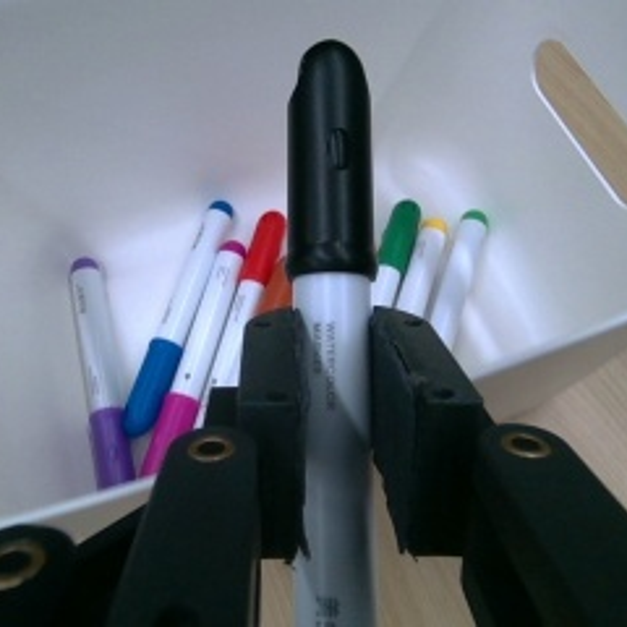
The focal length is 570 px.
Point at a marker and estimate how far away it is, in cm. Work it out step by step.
Location: (163, 351)
Endpoints: (131, 437), (224, 204)
Apparent size = sqrt((224 - 131)**2 + (437 - 204)**2) = 251 px
Physical size ~ 13.0 cm
Depth = focal length * physical size / apparent size = 570 * 13.0 / 251 = 29.5 cm
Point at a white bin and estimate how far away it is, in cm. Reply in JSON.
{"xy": [64, 118], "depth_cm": 24.2}
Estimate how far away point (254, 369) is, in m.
0.09
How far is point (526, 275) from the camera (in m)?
0.29
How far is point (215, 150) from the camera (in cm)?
28.7
